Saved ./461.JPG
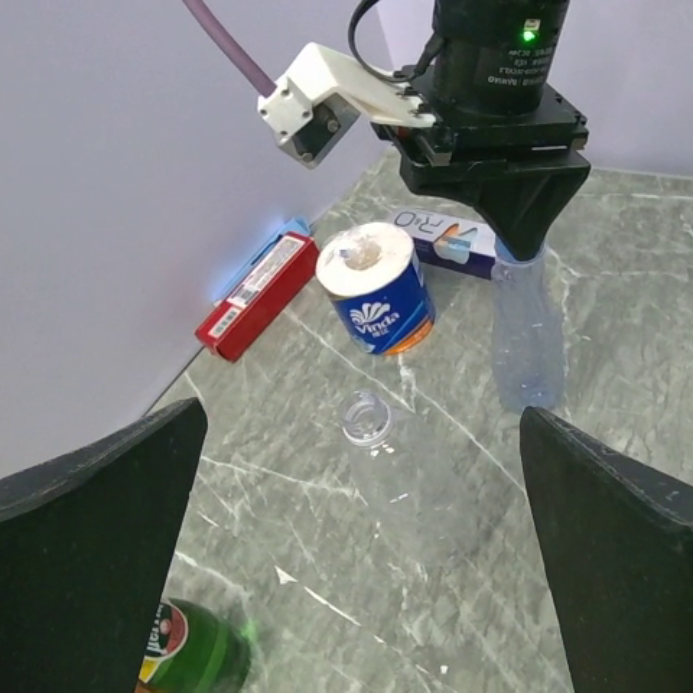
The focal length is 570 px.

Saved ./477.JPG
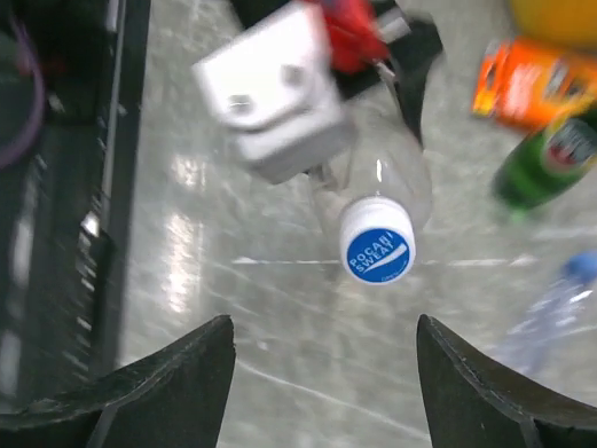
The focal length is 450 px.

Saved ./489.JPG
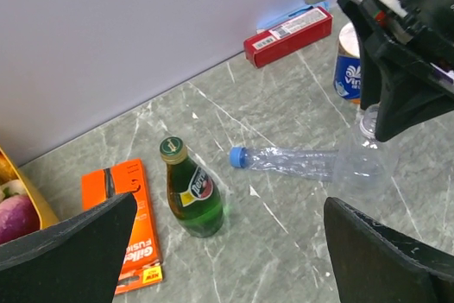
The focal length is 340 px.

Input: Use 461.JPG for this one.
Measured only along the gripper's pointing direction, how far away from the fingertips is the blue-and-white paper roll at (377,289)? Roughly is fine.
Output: 12 inches
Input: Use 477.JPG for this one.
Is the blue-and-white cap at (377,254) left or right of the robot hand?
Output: right
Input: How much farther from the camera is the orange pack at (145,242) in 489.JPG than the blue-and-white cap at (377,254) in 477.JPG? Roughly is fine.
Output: 12 inches
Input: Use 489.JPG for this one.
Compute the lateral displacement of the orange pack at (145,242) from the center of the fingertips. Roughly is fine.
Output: 5 inches to the left
